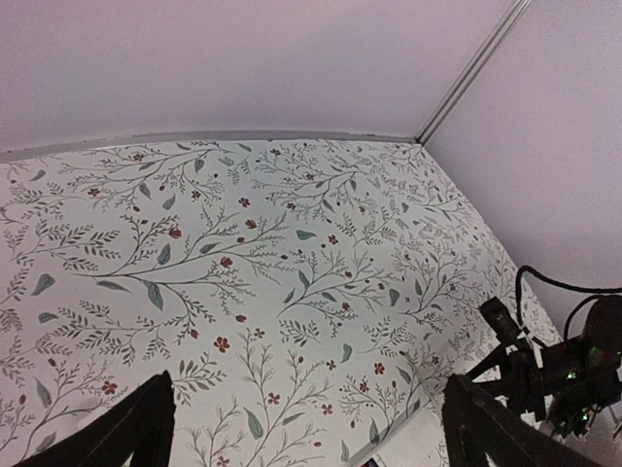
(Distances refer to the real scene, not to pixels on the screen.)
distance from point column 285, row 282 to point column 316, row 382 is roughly 13 centimetres
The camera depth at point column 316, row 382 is 34 centimetres.
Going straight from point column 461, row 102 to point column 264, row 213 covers 69 centimetres.
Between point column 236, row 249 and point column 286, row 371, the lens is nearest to point column 286, row 371.
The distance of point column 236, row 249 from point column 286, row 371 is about 16 centimetres.
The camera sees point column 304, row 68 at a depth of 54 centimetres.
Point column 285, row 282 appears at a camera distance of 41 centimetres.
